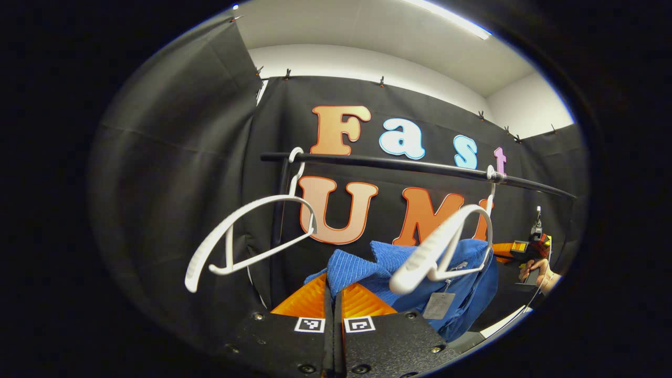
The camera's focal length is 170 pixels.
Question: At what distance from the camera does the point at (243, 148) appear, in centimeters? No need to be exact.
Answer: Approximately 63 centimeters.

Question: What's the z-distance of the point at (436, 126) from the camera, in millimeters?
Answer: Approximately 691 millimeters.

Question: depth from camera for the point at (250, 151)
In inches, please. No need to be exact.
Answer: Around 26 inches.

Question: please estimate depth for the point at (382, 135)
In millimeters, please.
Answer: It's roughly 690 millimeters from the lens.

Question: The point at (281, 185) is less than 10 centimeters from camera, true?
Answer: No.

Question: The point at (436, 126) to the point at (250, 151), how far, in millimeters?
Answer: About 912 millimeters, straight-line.

